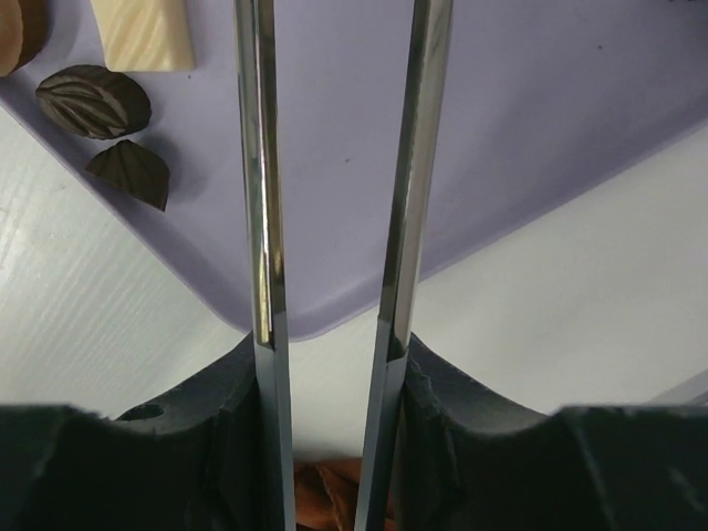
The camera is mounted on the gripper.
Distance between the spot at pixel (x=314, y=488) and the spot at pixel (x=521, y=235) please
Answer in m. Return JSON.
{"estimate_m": 0.174}

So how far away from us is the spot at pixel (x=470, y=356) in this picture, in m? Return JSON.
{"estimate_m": 0.229}

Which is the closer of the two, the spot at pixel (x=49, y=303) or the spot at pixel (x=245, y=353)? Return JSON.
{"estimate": "spot at pixel (x=245, y=353)"}

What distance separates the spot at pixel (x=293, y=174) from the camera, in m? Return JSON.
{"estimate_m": 0.184}

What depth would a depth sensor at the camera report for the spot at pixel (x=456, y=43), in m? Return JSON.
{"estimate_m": 0.157}

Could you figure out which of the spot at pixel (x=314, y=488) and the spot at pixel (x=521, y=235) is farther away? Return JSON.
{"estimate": "spot at pixel (x=314, y=488)"}

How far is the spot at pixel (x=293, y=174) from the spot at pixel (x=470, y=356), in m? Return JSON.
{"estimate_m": 0.120}

